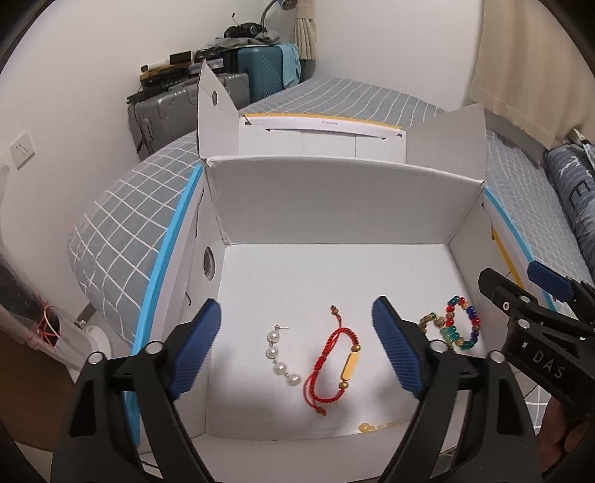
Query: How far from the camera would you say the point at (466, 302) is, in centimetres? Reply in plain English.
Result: Looking through the camera, the point at (466, 302) is about 22.8cm away.
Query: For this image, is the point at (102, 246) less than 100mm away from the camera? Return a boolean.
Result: False
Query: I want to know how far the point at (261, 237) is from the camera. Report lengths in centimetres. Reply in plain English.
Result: The z-distance from the camera to the point at (261, 237) is 27.2cm.
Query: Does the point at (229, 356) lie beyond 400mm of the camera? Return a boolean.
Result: False
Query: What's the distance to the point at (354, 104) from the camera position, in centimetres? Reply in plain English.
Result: The range from the camera to the point at (354, 104) is 79.2cm.
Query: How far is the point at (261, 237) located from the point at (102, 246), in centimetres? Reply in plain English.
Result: Going straight from the point at (261, 237) to the point at (102, 246) covers 26.6cm.
